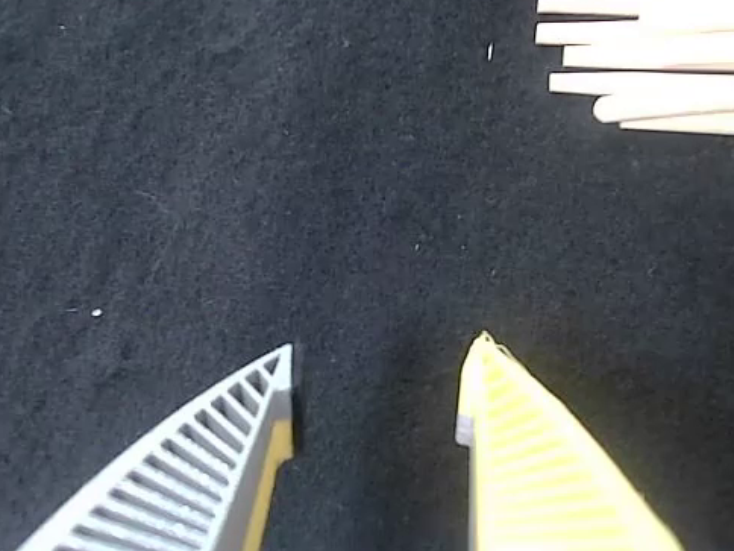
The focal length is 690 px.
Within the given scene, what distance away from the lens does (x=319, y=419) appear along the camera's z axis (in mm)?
152

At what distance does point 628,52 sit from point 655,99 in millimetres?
13

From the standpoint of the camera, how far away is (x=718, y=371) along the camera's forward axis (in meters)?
0.144

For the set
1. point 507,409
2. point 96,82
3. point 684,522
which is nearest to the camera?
point 507,409

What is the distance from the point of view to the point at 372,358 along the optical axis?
153 mm

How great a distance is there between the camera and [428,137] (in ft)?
0.533

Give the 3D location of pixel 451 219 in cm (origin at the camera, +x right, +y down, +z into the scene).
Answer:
(1.9, -1.3, 15.8)

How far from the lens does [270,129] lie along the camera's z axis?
16.8 cm

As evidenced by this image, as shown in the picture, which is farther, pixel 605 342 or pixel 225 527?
pixel 605 342

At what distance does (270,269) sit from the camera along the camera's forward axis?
16.1cm

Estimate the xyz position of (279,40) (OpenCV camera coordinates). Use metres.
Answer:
(-0.022, -0.060, 0.173)

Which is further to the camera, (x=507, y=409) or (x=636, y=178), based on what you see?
(x=636, y=178)

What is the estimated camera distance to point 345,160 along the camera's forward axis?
0.164 meters

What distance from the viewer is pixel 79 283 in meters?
0.167

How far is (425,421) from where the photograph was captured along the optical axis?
0.149m

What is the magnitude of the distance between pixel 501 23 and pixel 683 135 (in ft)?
0.160

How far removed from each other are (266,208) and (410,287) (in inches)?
1.56

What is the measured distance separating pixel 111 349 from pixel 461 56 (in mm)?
109

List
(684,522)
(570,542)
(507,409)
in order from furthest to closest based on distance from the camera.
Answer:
(684,522) > (507,409) > (570,542)

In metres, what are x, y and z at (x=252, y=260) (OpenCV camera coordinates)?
(-0.027, -0.004, 0.162)

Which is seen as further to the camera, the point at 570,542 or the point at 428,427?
the point at 428,427

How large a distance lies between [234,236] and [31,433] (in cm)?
6.7

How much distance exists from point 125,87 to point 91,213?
35 millimetres
